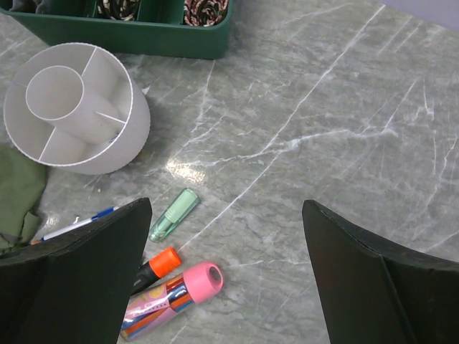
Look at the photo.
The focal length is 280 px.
Moving straight along its axis, the tool tip reaches the level of the green-capped marker after 5.1 inches.
For alignment with the green-capped marker, the direction of travel is left.
